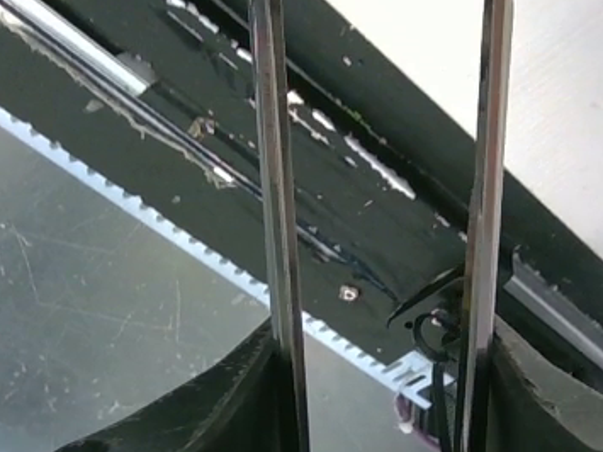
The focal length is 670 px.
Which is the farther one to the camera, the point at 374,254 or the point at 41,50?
the point at 374,254

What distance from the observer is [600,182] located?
314 mm

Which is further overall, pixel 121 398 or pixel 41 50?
pixel 121 398

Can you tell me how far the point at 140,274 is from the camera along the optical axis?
1.374 feet

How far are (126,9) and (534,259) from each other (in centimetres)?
24.9

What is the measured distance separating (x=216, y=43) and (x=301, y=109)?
48 millimetres

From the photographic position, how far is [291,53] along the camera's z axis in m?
0.31

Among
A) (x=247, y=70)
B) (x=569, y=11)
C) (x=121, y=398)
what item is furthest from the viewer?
(x=121, y=398)

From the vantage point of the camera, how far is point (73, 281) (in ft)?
1.43

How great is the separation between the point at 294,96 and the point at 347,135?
3.2 centimetres

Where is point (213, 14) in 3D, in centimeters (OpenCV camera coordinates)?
(-3.8, -9.4, 30.6)

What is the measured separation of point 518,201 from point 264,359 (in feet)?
0.86

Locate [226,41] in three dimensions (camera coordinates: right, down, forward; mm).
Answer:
(-33, -83, 309)

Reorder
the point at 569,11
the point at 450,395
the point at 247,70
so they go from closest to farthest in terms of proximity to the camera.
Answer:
the point at 569,11 < the point at 247,70 < the point at 450,395

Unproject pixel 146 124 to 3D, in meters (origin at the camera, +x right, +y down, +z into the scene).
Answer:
(-0.076, -0.050, 0.345)

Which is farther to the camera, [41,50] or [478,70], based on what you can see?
[41,50]

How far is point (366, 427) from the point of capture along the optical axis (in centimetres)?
48.4

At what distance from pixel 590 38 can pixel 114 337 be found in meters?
0.35

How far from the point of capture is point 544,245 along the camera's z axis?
1.190ft

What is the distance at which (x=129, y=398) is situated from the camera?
510 mm

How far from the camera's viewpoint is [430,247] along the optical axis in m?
0.36

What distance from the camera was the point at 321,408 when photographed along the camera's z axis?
478mm

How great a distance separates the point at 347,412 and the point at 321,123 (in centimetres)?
24.0
